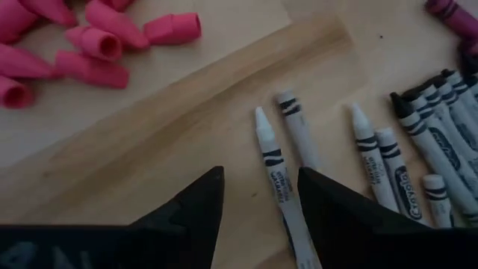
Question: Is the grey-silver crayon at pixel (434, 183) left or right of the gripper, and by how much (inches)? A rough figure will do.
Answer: Right by 4 inches.

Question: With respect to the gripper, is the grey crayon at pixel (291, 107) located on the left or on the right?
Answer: Right.

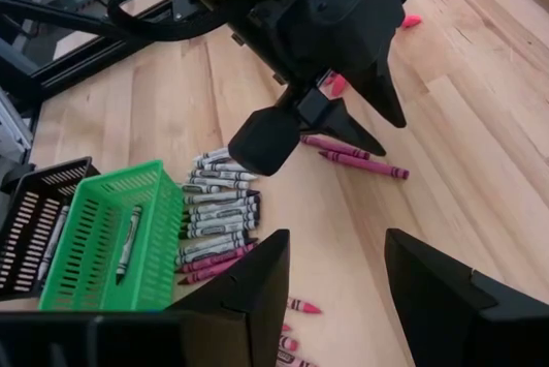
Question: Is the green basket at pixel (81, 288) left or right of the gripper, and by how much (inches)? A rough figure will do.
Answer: Left by 10 inches.

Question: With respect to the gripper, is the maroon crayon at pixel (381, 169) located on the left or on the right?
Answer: Right.

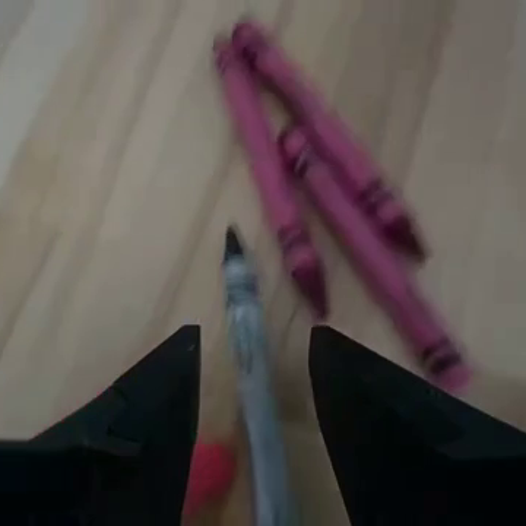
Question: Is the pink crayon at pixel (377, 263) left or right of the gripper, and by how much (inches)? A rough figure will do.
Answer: Right by 1 inch.

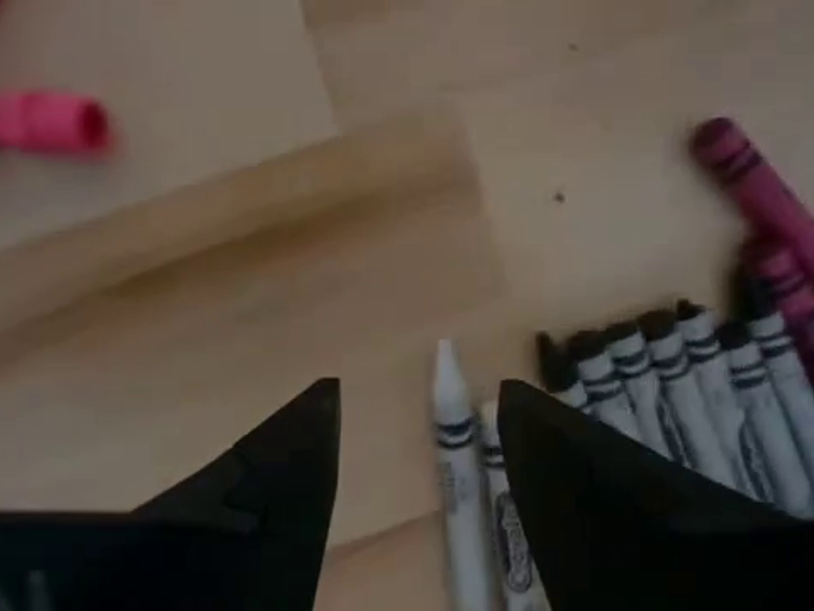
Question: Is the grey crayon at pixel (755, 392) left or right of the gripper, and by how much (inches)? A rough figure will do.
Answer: Right by 3 inches.

